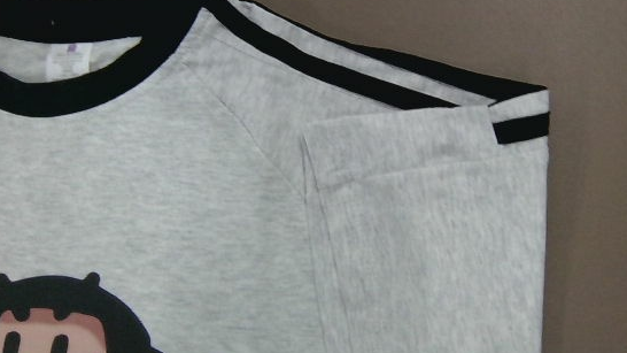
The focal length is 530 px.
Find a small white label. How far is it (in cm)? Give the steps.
Position in the image: (67, 61)
Endpoints: (46, 62), (88, 62)
Apparent span = 88 - 46 = 42 px
Real span ≈ 2.6 cm
Distance = focal length · real span / apparent span = 530 · 2.6 / 42 = 32.8 cm
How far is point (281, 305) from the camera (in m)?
0.276
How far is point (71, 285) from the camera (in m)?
0.288
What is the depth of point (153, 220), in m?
0.290
